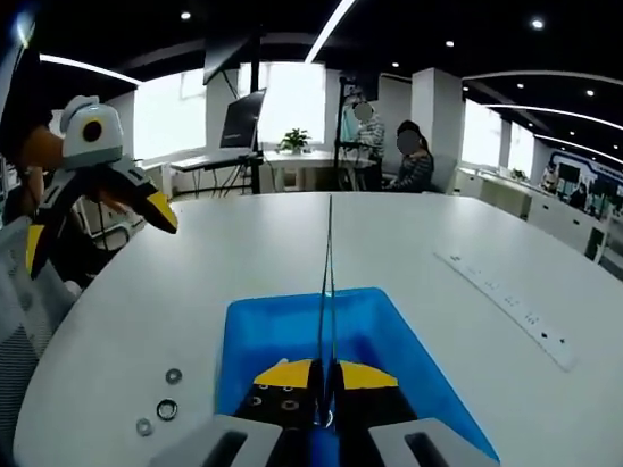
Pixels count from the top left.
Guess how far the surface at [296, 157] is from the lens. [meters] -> Depth: 2.445 meters.
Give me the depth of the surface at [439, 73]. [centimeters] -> Roughly 309.9 centimeters.
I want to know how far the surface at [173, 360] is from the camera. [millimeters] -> Maybe 164 millimeters.
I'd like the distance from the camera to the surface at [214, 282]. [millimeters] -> The camera is 283 millimeters from the surface at [214, 282].
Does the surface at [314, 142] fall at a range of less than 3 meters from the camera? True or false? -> False.
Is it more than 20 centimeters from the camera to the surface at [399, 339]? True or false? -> False.
